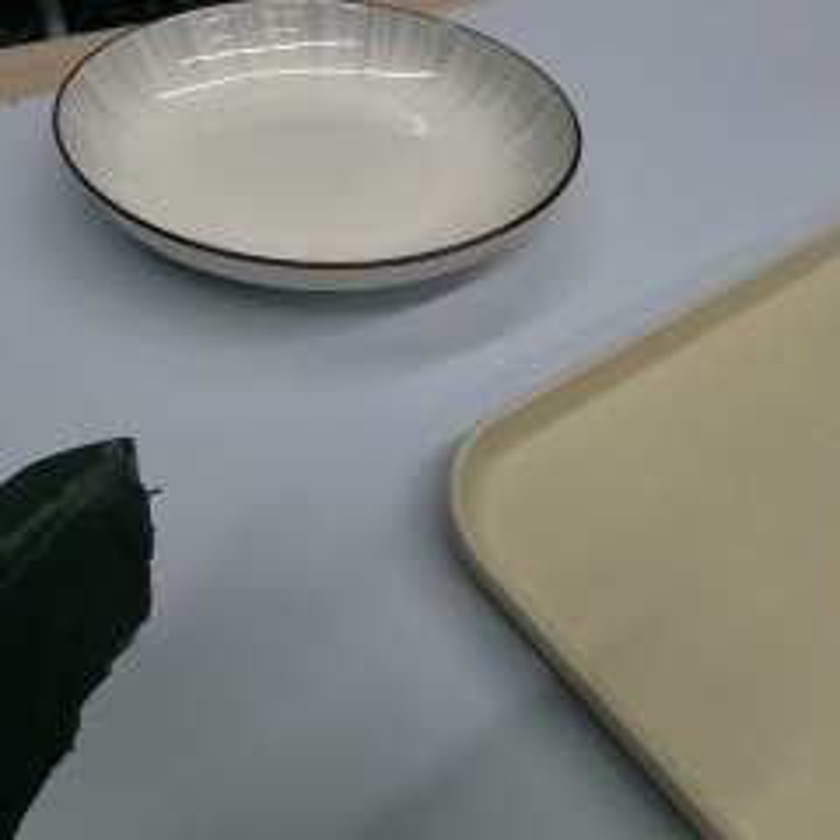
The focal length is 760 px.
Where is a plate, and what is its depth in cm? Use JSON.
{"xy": [323, 145], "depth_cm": 30.6}
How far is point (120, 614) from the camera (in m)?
0.082
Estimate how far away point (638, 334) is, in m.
0.234
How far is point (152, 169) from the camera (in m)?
0.274
